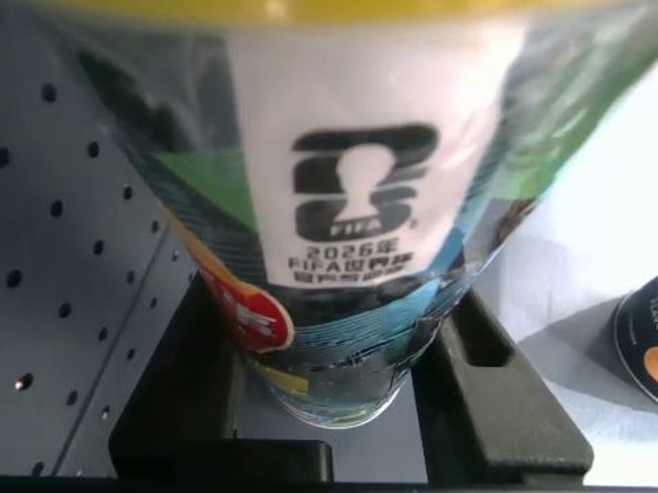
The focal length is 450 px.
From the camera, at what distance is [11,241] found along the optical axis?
0.386 feet

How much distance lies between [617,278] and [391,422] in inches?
5.41

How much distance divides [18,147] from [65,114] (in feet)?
0.064

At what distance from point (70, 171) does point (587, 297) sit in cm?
23.8

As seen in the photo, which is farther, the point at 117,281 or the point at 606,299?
the point at 606,299

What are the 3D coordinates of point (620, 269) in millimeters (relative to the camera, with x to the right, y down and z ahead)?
(148, 12, 244)

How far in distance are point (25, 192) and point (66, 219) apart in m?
0.018

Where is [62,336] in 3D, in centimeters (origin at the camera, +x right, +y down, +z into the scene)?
(-9.1, 3.1, 14.4)

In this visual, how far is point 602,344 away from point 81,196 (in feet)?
0.769

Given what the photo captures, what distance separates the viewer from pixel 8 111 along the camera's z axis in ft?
0.359

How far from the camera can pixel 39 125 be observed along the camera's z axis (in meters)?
0.119

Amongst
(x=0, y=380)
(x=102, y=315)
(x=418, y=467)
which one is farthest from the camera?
(x=418, y=467)

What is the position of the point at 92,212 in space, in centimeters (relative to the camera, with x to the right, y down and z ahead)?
(-8.1, -1.2, 14.7)

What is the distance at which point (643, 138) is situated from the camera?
0.943 ft

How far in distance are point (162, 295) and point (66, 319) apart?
0.196ft

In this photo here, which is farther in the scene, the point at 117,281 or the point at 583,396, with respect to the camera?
the point at 583,396

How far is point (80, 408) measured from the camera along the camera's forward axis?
0.161 m

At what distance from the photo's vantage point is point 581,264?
0.246 m

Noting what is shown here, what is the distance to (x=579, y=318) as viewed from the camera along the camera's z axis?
0.758 ft

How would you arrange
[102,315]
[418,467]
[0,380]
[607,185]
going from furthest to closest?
[607,185] > [418,467] > [102,315] > [0,380]

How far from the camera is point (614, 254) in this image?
0.248 meters

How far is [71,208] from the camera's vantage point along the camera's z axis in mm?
138

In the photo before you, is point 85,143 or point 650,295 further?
point 650,295
